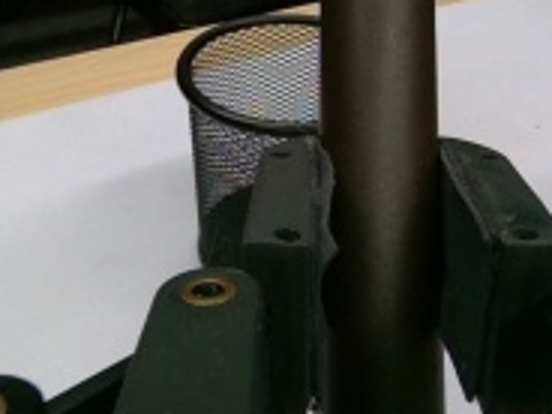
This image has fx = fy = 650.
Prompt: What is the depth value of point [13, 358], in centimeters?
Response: 26.5 centimeters

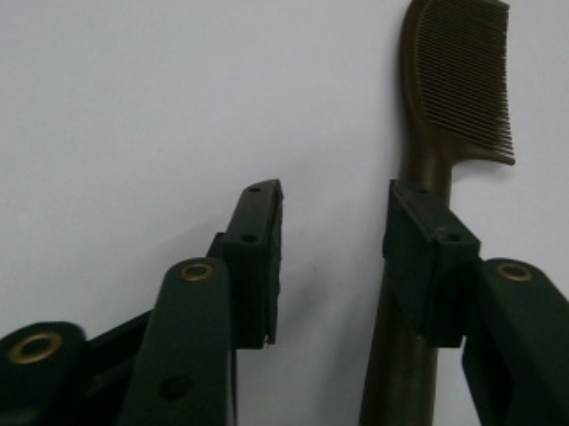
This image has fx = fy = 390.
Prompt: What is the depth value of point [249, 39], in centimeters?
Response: 16.6 centimeters

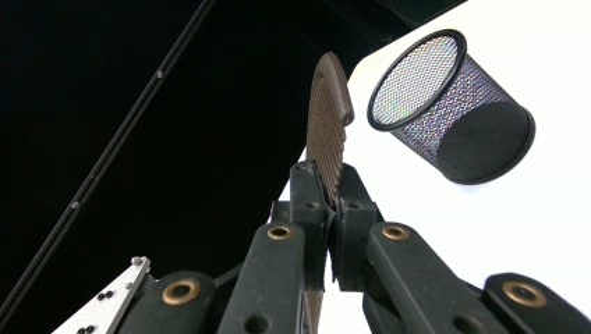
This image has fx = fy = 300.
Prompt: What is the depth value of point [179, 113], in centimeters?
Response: 115.7 centimeters

